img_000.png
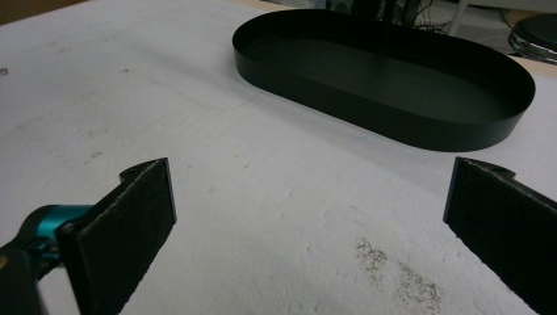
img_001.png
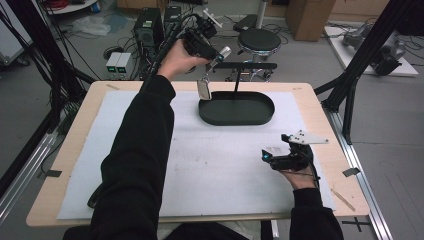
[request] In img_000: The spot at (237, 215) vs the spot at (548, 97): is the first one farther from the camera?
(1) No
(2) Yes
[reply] 1
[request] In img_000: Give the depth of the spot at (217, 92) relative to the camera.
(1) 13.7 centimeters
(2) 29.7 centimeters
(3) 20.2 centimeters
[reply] 2
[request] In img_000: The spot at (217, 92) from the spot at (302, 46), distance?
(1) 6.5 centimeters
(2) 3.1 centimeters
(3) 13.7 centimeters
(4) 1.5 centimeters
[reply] 3
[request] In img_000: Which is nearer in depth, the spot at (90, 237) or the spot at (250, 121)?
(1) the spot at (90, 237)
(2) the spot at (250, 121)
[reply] 1
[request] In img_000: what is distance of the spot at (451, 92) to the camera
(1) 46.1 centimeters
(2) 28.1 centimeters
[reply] 2
